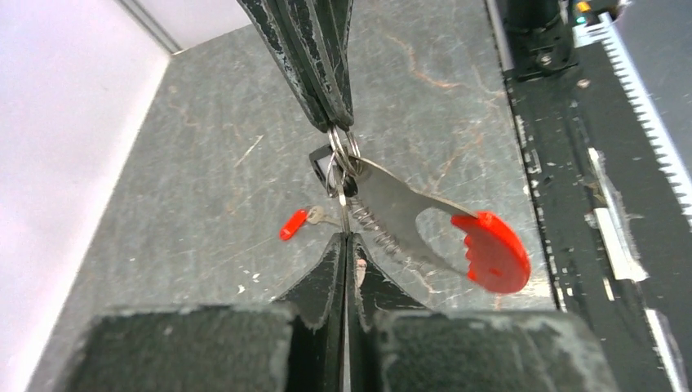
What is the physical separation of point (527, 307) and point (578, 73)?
28.3 cm

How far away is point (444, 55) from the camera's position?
0.51 m

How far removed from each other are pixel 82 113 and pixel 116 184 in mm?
149

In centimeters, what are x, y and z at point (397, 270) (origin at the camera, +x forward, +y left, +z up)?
(38.4, -5.0, -8.0)

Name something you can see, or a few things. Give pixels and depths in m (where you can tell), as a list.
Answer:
- black-headed key (320, 162)
- tabletop (188, 163): 0.620 m
- keyring (392, 208)
- red-headed key (294, 224): 0.461 m

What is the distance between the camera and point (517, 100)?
0.43 m

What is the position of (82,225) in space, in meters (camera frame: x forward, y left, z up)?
(0.634, 0.489, -0.052)

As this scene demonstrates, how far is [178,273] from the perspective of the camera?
19.78 inches

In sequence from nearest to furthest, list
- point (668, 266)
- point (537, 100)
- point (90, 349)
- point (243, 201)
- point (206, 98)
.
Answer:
point (90, 349)
point (668, 266)
point (537, 100)
point (243, 201)
point (206, 98)

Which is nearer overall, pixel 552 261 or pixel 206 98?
pixel 552 261

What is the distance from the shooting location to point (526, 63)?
44.0cm

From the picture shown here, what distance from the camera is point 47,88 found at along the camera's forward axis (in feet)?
2.03

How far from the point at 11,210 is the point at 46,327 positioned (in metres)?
0.19

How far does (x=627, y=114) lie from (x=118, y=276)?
0.71 meters

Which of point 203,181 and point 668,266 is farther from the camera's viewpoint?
point 203,181

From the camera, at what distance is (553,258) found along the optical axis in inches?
13.06

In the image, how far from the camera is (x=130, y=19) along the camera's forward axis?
31.41 inches

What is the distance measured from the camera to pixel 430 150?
44.2cm
